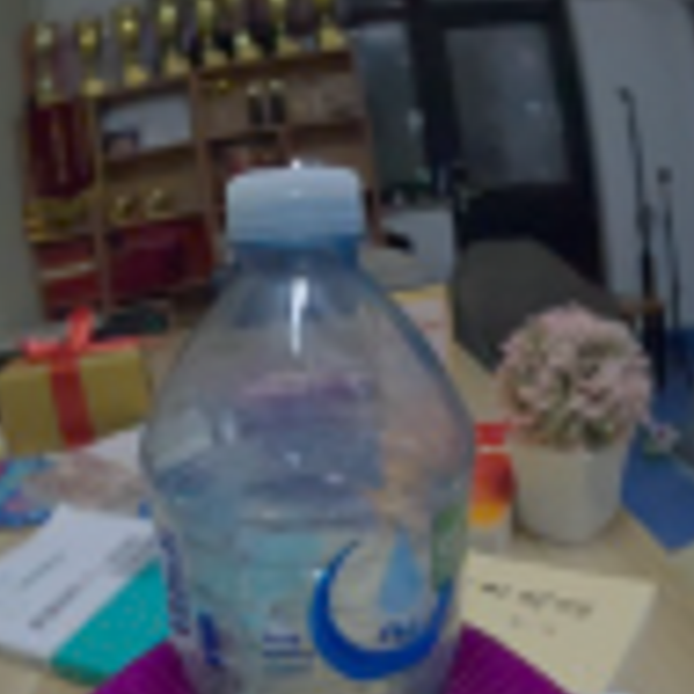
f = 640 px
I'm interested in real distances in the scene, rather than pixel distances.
Compute the norm of the vector from the spot at pixel (200, 18) to the spot at pixel (602, 171).
Answer: 233 centimetres
the spot at pixel (230, 135) further than 600 centimetres from cam
True or false?
Answer: False
Guess how far the spot at pixel (420, 69) is from the lens.
Answer: 322 centimetres
Estimate the camera's range to the spot at pixel (456, 76).
Answer: 323 centimetres
What is the depth separation between the spot at pixel (522, 383) and the spot at pixel (200, 18), the farther of the two?
Answer: 255 centimetres
Give me the depth of the spot at pixel (602, 171).
Answer: 329 centimetres
